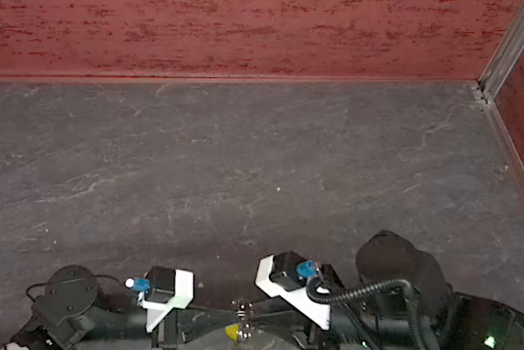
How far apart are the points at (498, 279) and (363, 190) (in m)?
0.264
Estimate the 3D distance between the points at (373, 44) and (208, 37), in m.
0.351
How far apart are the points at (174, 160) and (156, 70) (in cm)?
25.1
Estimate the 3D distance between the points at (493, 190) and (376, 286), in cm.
74.0
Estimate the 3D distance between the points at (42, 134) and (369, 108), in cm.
68.3
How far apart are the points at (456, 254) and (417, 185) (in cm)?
14.7
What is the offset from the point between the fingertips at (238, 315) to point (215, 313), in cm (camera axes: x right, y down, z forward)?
-2.8, -0.7, -1.6
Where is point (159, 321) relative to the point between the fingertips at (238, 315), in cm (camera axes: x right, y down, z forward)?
-9.1, -0.9, -5.0
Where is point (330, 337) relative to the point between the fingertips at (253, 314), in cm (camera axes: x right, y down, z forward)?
7.4, 0.0, -7.7
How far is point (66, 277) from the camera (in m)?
0.613
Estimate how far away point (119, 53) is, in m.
1.215
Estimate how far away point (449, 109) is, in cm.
120.3
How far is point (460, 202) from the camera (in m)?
1.049
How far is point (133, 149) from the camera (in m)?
1.121
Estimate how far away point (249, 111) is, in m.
1.192
